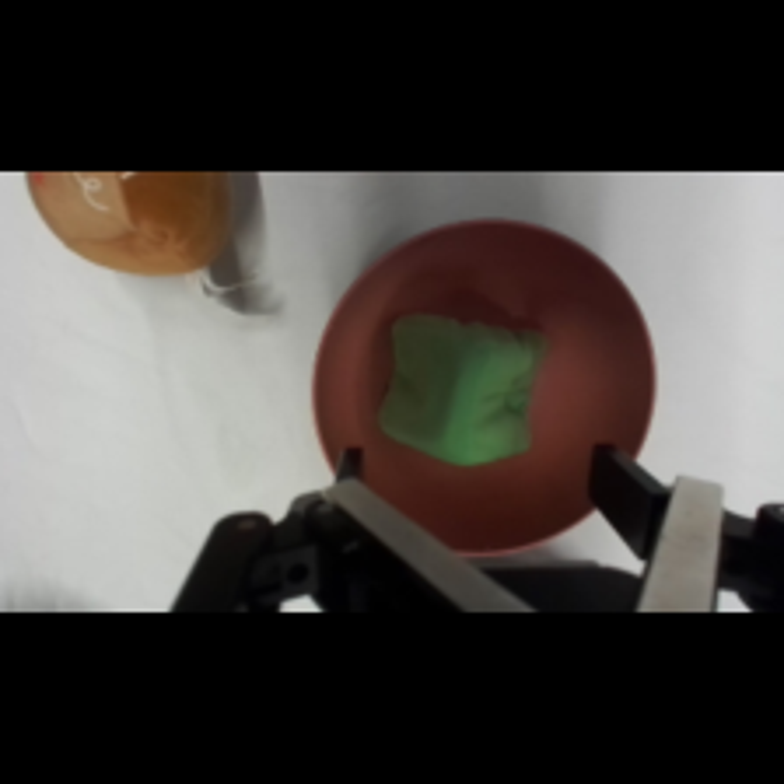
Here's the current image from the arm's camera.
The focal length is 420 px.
**Question:** How wide is the green triangle at (460, 393) from the gripper's point of view, in cm?
**Answer:** 7.8

**Question:** Say how far the pink bowl at (603, 334) is from the green triangle at (460, 393). (Unit: cm)
**Answer:** 8.4

**Question:** Work out how far the pink bowl at (603, 334) is from the camera's viewpoint. (Unit: cm)
**Answer:** 22.5

